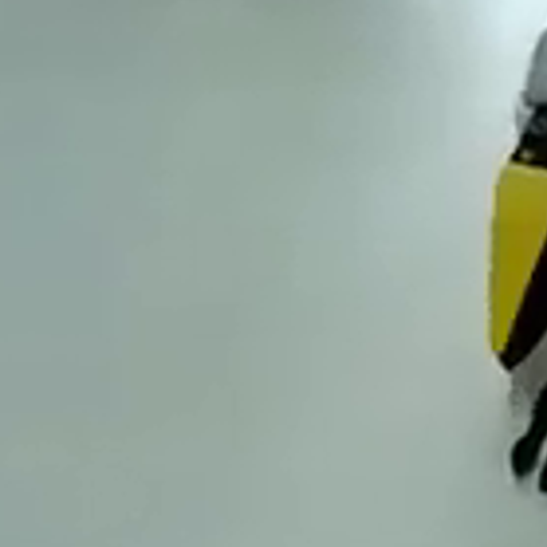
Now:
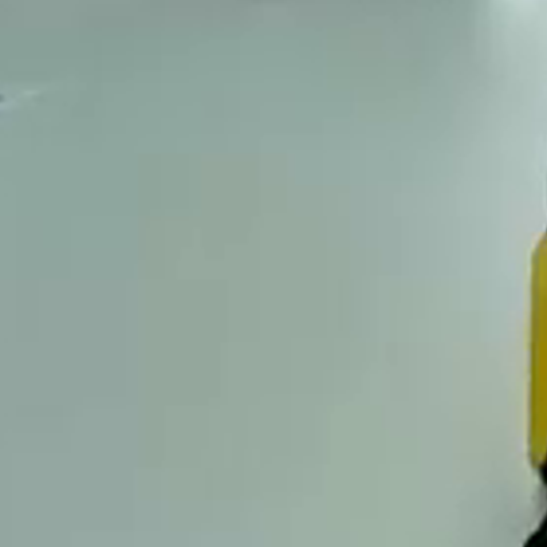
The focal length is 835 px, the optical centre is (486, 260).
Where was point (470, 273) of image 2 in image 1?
[360, 222]
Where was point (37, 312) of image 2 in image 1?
out of view
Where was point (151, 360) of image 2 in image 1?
[83, 317]
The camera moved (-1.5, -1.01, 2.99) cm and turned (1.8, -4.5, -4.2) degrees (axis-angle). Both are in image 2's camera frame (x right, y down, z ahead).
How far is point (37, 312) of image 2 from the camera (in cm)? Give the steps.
In image 1: out of view, so can't triangulate
Estimated depth ~ 22.5 cm
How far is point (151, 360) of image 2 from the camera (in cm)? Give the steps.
In image 1: (83, 317)
Lens distortion: too large to triangulate
Estimated depth ~ 20.7 cm
